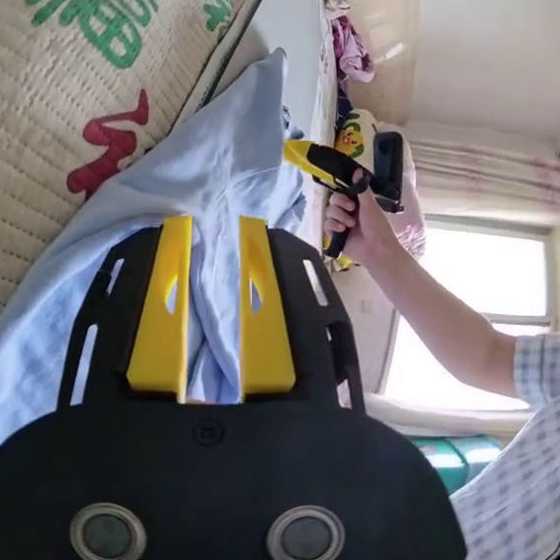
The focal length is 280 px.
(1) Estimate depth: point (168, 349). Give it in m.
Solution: 0.070 m
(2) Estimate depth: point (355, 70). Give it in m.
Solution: 1.447 m
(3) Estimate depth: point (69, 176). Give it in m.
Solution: 0.123 m
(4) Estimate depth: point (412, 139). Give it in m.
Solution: 2.005 m
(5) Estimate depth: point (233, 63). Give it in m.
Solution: 0.255 m
